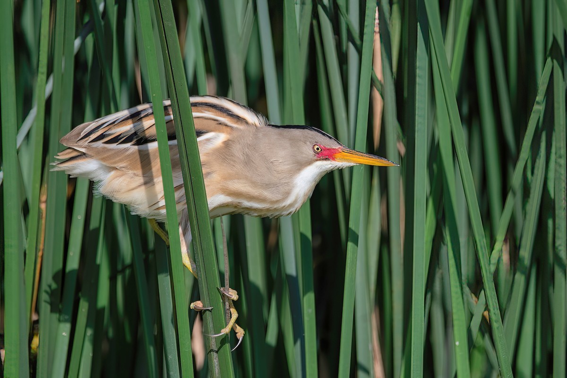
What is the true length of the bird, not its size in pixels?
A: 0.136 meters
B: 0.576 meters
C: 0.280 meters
C

